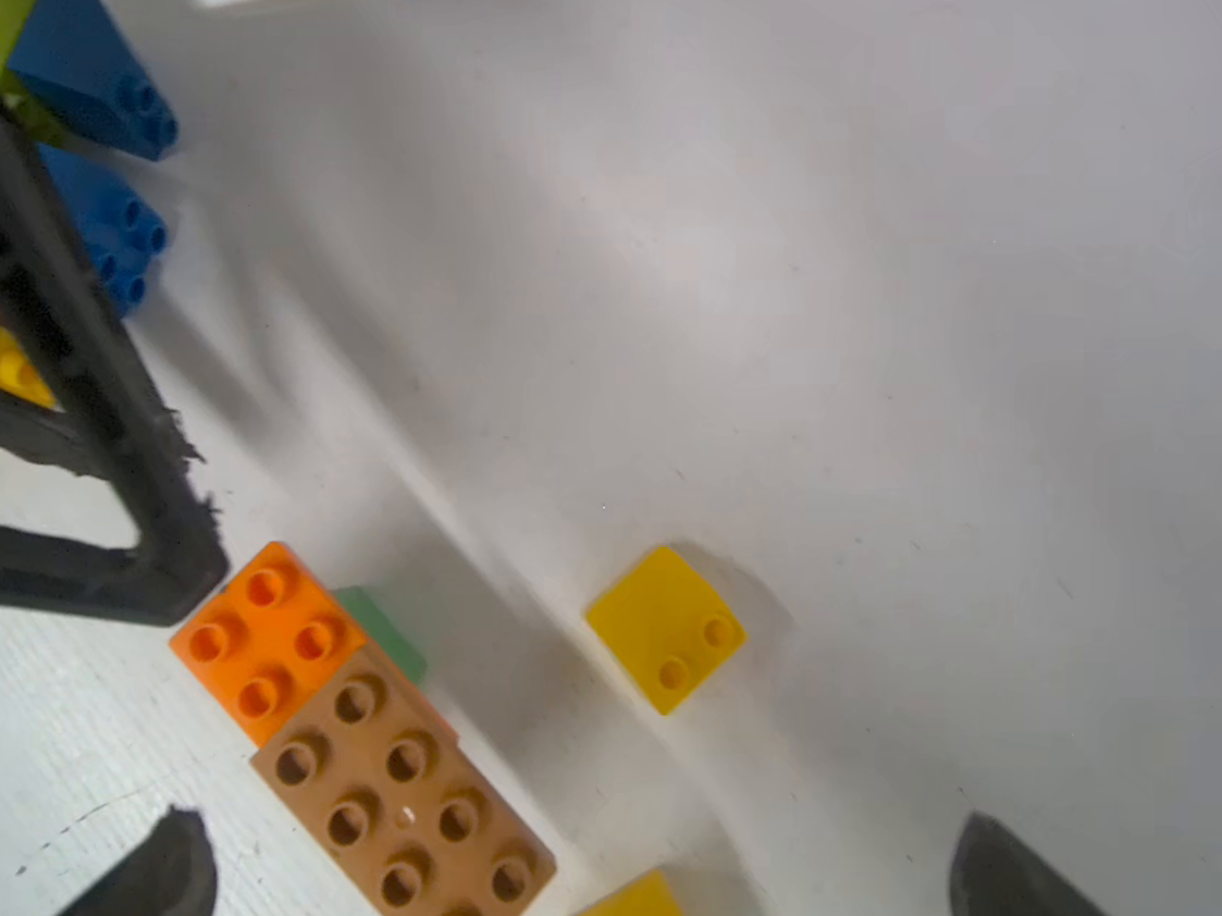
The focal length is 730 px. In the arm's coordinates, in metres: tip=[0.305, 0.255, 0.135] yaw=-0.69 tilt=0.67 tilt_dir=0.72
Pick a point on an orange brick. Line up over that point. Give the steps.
Orange brick: pixel (269, 635)
Spot straight below the gripper: (516, 708)
Gap right in the picture ≈ -0.060 m
Gap up in the picture ≈ 0.021 m
Picture right, in the arm's axes = (cos(yaw), sin(yaw)) = (cos(-0.69), sin(-0.69)) = (0.771, -0.637)
Picture up, in the arm's axes = (-sin(yaw), cos(yaw)) = (0.637, 0.771)
Move = gap right × picture right + gap up × picture up = -0.060 × (0.771, -0.637) + 0.021 × (0.637, 0.771) = (-0.033, 0.054) m
New position = tip + move = (0.305, 0.255) + (-0.033, 0.054) = (0.272, 0.309) m
Length of the move = √((-0.033)² + 0.054²) = 0.063 m
Lined up before the move (within 0.02 m)? 0.063 ≥ 0.02, so no
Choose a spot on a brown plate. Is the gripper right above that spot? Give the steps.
Brown plate: pixel (403, 813)
Spot straight below the gripper: (516, 708)
Gap right in the picture ≈ -0.027 m
Gap up in the picture ≈ -0.012 m
Picture right, in the arm's axes = (cos(yaw), sin(yaw)) = (cos(-0.69), sin(-0.69)) = (0.771, -0.637)
Picture up, in the arm's axes = (-sin(yaw), cos(yaw)) = (0.637, 0.771)
Move = gap right × picture right + gap up × picture up = -0.027 × (0.771, -0.637) + (-0.012) × (0.637, 0.771) = (-0.028, 0.008) m
New position = tip + move = (0.305, 0.255) + (-0.028, 0.008) = (0.277, 0.263) m
Length of the move = √((-0.028)² + 0.008²) = 0.029 m
Lined up (within 0.02 m)? 0.029 ≥ 0.02, so no
